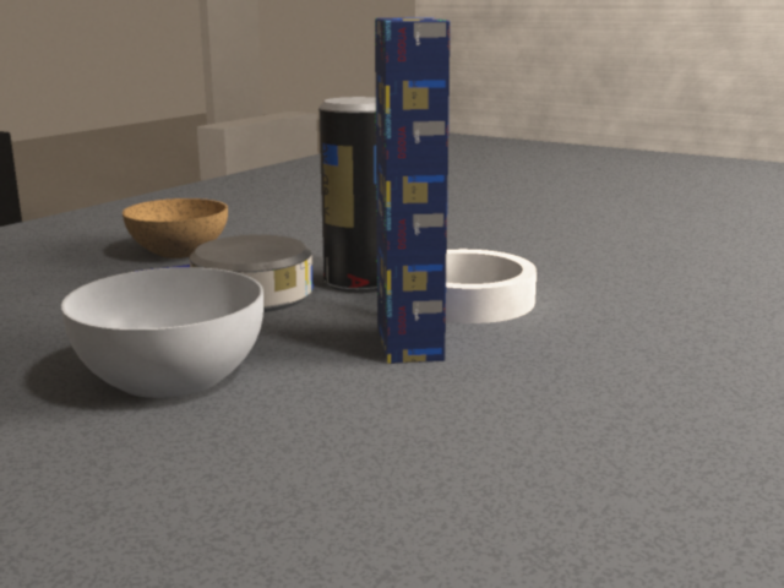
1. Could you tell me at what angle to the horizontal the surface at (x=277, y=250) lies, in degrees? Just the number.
0
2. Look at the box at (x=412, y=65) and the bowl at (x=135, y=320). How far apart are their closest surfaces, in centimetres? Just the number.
6.9
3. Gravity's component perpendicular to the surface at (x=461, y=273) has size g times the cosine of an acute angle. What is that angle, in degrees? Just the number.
90
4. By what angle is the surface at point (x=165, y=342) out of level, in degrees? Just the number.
86
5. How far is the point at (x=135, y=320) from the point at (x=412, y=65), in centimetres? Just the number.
22.2
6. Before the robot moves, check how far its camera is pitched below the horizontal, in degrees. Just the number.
18
